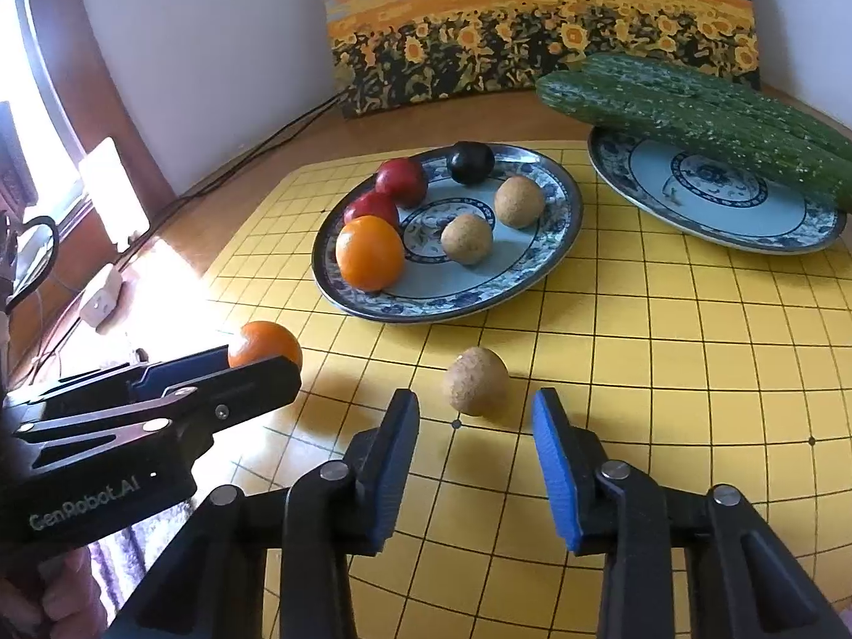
Judging by eye, the sunflower painting is 30 cm from the camera.
For the loose kiwi, the width is 2 cm.
Looking through the camera, the loose kiwi is about 12 cm away.
